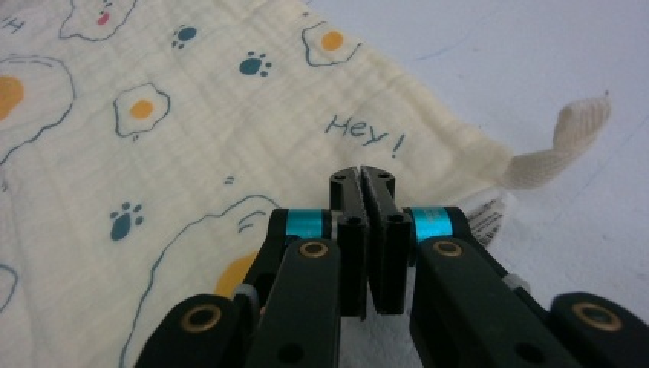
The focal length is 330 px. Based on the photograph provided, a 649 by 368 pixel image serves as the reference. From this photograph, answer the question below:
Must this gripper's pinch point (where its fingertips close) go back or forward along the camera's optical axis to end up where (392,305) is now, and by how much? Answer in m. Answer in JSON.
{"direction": "back", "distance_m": 0.036}

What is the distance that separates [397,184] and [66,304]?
122 mm

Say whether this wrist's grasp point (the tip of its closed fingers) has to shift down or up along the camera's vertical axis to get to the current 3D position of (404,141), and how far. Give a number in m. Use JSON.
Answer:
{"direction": "up", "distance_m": 0.022}

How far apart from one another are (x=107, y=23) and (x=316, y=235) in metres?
0.20

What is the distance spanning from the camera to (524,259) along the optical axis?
0.10 m

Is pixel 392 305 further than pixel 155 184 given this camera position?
No

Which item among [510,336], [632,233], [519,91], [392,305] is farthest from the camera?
[519,91]

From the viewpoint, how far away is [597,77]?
4.92 inches

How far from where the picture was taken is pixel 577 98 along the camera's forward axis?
0.400 ft

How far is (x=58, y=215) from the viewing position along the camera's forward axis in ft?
0.43

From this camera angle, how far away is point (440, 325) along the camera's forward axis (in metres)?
0.06

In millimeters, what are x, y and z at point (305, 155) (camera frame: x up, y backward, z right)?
(11, -128, -7)

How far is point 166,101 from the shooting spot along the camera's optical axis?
0.504 feet

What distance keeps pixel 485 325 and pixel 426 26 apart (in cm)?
14.0

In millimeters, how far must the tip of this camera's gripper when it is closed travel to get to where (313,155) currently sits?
26

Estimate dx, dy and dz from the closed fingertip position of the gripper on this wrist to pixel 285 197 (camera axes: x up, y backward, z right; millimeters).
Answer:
(2, -9, -23)

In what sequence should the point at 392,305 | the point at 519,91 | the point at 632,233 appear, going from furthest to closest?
the point at 519,91 > the point at 632,233 > the point at 392,305

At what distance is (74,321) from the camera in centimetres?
11.1

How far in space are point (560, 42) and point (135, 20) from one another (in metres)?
0.21

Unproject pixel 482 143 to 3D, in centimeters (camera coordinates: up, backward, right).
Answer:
(1.4, -11.9, 5.7)

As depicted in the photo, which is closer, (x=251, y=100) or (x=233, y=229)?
(x=233, y=229)

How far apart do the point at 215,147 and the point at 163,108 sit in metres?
0.04

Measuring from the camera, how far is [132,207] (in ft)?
0.42

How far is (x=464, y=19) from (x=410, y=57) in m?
0.03

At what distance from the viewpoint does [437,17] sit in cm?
15.3

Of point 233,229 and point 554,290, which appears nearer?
point 554,290

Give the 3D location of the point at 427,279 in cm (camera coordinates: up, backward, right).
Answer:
(-1.8, -6.3, 2.0)
